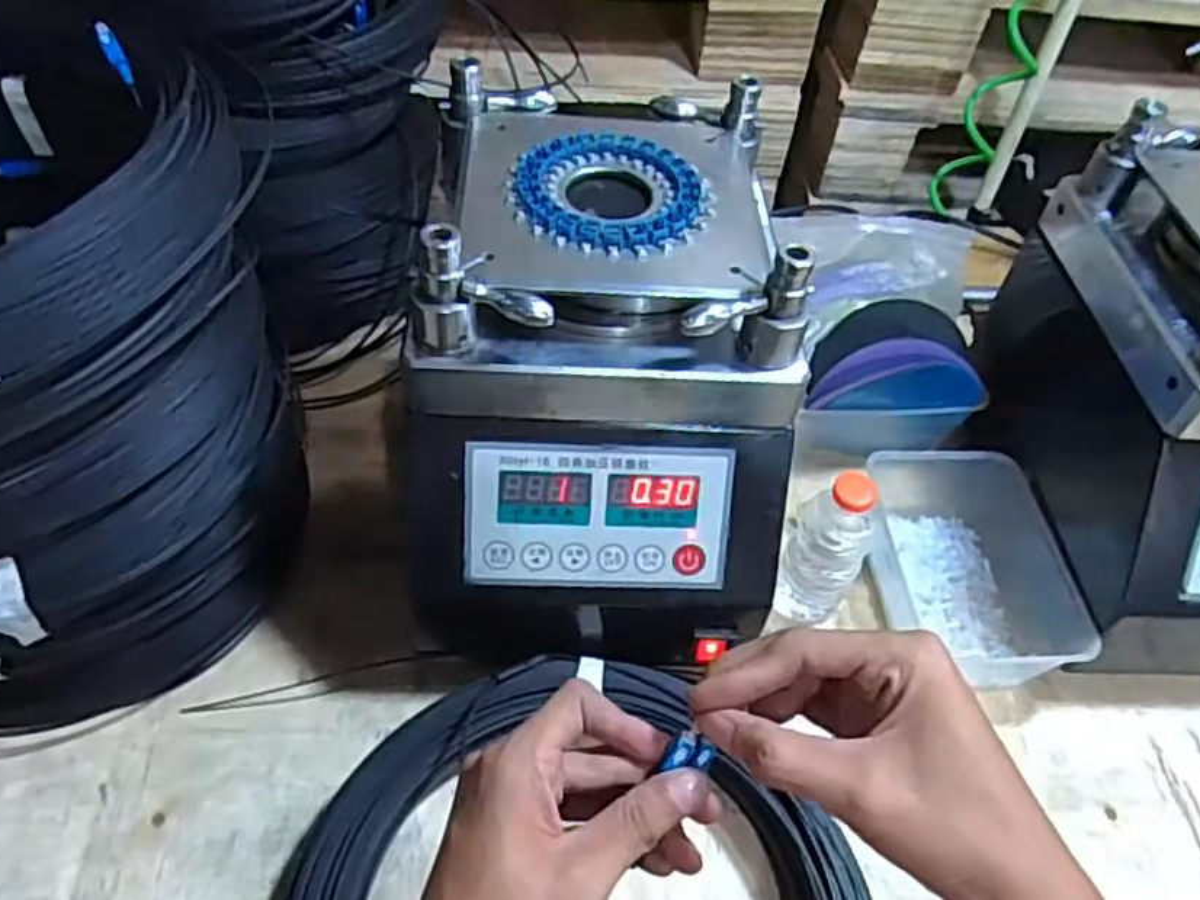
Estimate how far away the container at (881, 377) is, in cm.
71.5
